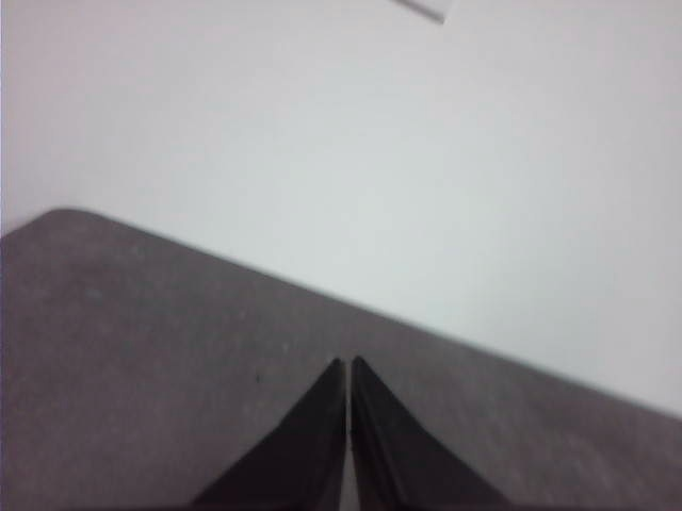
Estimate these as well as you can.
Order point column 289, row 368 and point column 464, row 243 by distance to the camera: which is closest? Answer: Point column 289, row 368 is nearer the lens.
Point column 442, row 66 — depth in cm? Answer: Its depth is about 68.2 cm.
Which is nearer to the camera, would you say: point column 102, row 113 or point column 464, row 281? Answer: Looks like point column 102, row 113.
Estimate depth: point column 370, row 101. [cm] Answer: It's about 69.4 cm away.
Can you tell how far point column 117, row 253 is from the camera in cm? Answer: Around 66.9 cm.
